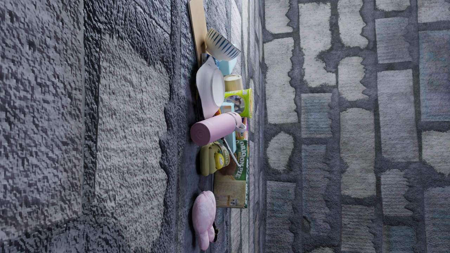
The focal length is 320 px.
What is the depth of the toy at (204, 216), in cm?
89.7
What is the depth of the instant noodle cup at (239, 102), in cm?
118.8
